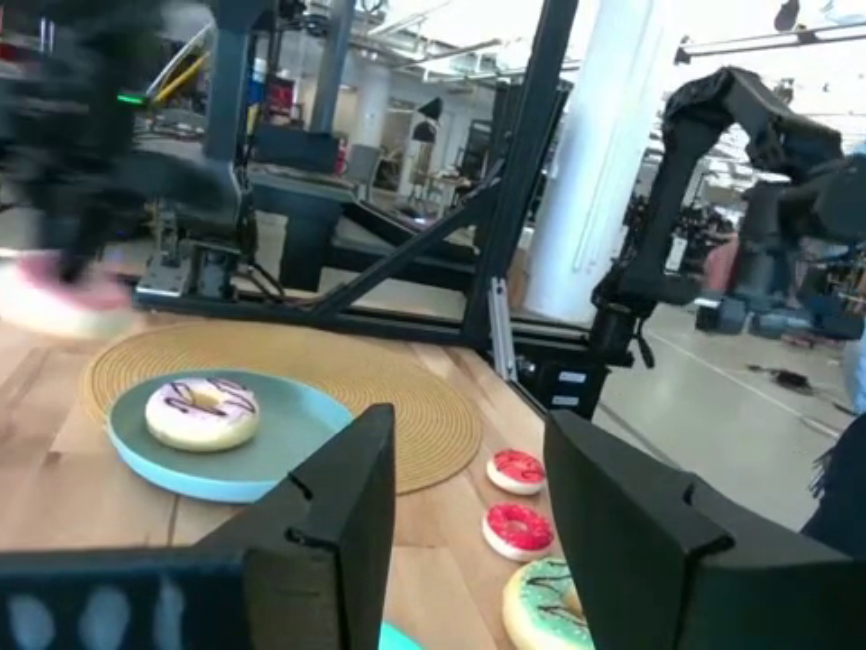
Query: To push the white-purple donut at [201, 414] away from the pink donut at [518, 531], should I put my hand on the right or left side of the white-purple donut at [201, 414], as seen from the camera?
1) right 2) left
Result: 1)
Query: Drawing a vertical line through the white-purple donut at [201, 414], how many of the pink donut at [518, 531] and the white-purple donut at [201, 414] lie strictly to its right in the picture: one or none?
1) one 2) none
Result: 1)
